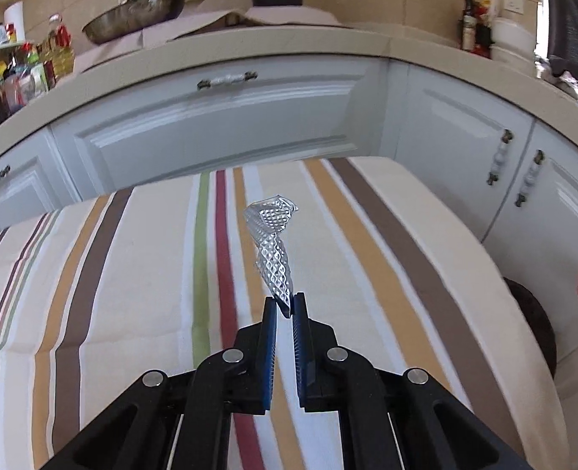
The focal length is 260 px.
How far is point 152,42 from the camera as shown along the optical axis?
0.355 meters

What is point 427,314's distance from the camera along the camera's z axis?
0.160 m

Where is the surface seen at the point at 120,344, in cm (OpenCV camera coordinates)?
(-12.0, 7.8, 14.4)

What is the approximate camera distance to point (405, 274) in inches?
7.35

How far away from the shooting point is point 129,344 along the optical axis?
146 millimetres

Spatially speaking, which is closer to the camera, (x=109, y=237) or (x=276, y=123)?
(x=109, y=237)

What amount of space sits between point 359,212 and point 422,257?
0.075 m

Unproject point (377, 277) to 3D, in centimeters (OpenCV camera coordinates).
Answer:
(6.7, 3.2, 18.7)

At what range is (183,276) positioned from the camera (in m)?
0.192

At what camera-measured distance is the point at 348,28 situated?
46.1cm

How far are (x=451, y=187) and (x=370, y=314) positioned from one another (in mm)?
495

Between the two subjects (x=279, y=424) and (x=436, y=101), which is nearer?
(x=279, y=424)

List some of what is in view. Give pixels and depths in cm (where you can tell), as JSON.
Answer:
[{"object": "bench", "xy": [119, 295], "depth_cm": 17.7}, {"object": "foil scrap", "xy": [274, 248]}]

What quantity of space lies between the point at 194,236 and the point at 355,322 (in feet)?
0.510

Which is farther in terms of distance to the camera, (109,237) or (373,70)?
(373,70)

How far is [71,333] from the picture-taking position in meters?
0.145

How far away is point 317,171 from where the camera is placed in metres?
0.302

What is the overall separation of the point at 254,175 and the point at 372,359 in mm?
232
